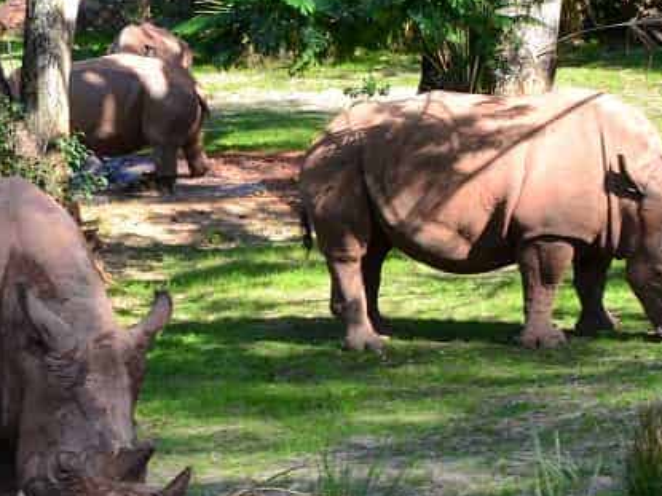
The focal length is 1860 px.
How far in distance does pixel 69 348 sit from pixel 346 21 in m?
4.50

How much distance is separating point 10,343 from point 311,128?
1678 centimetres

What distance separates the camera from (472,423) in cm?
1077

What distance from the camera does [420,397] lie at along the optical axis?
11.7 m

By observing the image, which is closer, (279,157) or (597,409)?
(597,409)

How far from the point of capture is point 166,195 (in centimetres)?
2033

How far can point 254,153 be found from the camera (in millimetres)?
23028

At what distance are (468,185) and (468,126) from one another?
441 millimetres

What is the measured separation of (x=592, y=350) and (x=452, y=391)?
1.40 meters

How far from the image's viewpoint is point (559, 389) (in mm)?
11450

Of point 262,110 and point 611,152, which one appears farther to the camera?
point 262,110

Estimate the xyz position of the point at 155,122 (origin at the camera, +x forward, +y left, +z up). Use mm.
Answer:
(20422, 1916, 1377)

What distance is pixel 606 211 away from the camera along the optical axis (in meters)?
12.8

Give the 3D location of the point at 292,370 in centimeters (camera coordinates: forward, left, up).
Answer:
(1284, 26, -85)

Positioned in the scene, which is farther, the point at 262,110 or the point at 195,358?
the point at 262,110

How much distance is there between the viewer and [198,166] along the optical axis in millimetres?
21451

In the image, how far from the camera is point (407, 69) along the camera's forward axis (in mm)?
32412

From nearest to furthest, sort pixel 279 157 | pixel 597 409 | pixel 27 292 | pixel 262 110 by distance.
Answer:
pixel 27 292 < pixel 597 409 < pixel 279 157 < pixel 262 110

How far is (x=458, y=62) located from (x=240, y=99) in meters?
9.19

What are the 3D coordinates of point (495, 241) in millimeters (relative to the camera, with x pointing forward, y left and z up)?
(12946, -1146, 45)

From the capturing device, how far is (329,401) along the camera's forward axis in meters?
11.8

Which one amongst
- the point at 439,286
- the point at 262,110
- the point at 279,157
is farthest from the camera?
the point at 262,110

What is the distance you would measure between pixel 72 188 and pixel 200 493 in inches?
328
